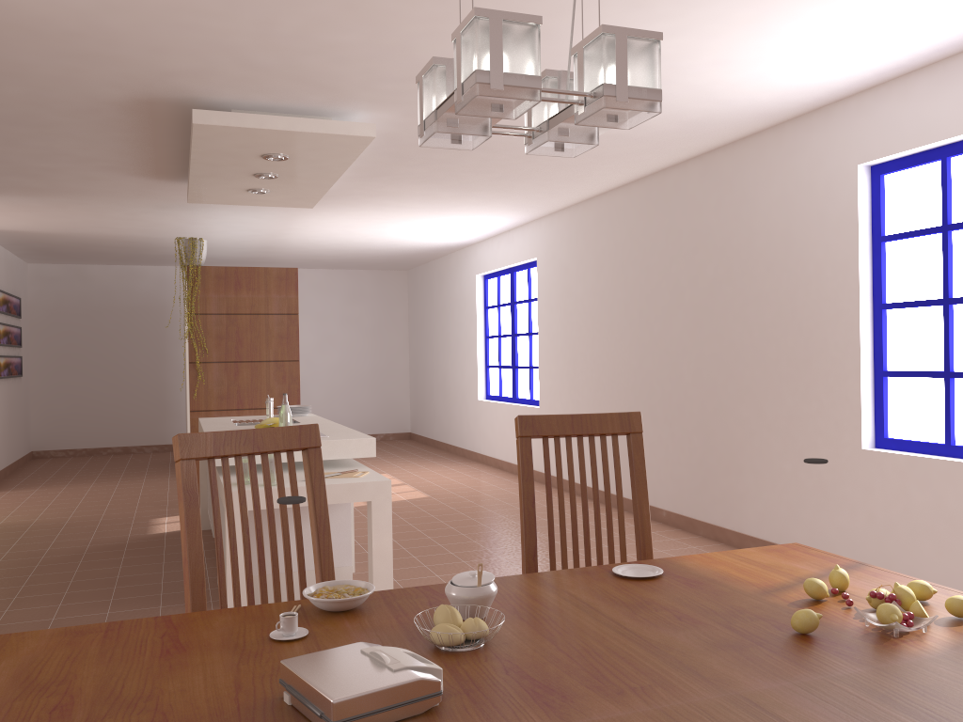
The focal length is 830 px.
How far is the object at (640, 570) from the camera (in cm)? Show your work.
Opposite edges: (612, 570), (663, 571)
Physical size ≈ 11.1 cm
Apparent size = sqrt((663 - 612)^2 + (571 - 570)^2) = 51 px
Depth = focal length * physical size / apparent size = 830 * 11.1 / 51 = 180.6 cm
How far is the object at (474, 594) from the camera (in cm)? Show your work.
Opposite edges: (444, 590), (497, 590)
Physical size ≈ 9.7 cm
Apparent size = 497 - 444 = 53 px
Depth = focal length * physical size / apparent size = 830 * 9.7 / 53 = 151.9 cm
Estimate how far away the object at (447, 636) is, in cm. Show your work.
Opposite edges: (429, 635), (464, 635)
Physical size ≈ 5.6 cm
Apparent size = 464 - 429 = 35 px
Depth = focal length * physical size / apparent size = 830 * 5.6 / 35 = 132.8 cm
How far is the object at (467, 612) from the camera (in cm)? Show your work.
Opposite edges: (414, 621), (504, 621)
Physical size ≈ 15.0 cm
Apparent size = 504 - 414 = 90 px
Depth = focal length * physical size / apparent size = 830 * 15.0 / 90 = 138.3 cm
